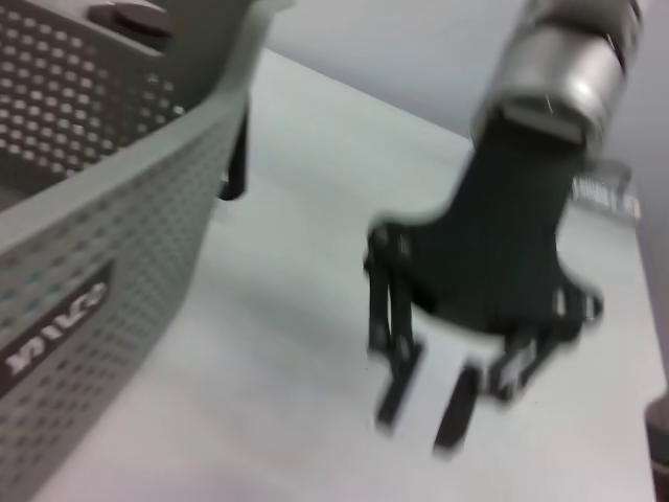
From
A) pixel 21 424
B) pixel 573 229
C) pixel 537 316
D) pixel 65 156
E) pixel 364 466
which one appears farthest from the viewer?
pixel 573 229

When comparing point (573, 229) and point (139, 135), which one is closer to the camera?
point (139, 135)

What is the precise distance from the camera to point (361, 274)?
0.480 metres

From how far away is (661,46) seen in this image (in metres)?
0.754

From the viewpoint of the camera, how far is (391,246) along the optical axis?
27.6 cm

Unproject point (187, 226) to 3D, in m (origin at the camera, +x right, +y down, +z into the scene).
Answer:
(-0.066, -0.014, 0.298)

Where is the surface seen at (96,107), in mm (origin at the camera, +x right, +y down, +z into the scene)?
(-136, -87, 376)

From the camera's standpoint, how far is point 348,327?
422 millimetres

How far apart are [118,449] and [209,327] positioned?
10.0 centimetres

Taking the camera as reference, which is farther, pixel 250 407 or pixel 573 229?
pixel 573 229

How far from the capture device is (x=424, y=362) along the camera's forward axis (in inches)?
16.45

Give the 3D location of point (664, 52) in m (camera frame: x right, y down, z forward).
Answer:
(0.395, -0.239, 0.756)

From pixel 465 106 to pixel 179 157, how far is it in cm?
67.3

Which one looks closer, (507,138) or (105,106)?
(507,138)

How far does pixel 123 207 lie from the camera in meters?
0.213

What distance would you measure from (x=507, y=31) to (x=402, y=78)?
0.466ft

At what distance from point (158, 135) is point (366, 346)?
9.25 inches

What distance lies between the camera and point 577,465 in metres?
0.385

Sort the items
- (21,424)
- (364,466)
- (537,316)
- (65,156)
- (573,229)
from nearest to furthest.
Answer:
(21,424) → (537,316) → (364,466) → (65,156) → (573,229)

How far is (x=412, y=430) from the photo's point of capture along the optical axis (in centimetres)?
36.3

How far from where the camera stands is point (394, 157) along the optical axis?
696mm

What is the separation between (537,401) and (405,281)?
0.200 m

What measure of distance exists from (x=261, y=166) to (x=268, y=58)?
32.2 centimetres
